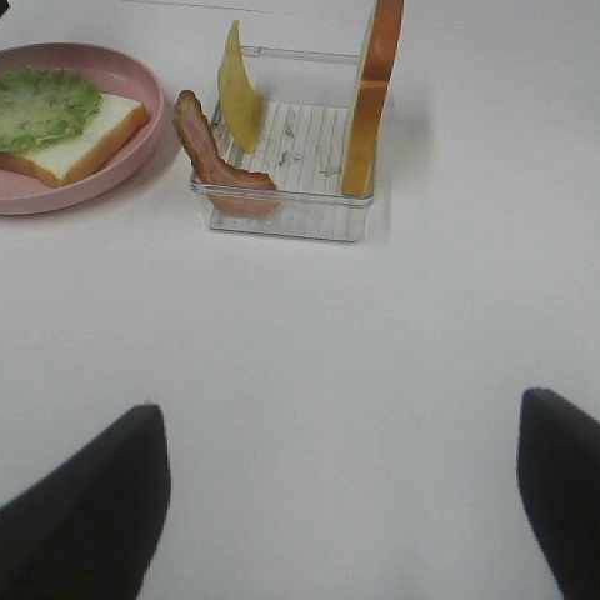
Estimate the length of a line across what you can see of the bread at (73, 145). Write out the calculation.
Real size: about 11.4 cm
Edge pixels: (15, 172), (146, 112)
Size in the image = sqrt((146 - 15)^2 + (172 - 112)^2) = 144 px
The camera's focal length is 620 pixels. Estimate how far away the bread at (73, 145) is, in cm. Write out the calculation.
Depth = focal length * real size / size in the image = 620 * 11.4 / 144 = 49.1 cm
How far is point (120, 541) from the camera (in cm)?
9.5
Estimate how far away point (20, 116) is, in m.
0.504
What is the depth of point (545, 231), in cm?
48.7
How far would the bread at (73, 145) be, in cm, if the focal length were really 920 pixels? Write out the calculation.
Depth = focal length * real size / size in the image = 920 * 11.4 / 144 = 72.8 cm
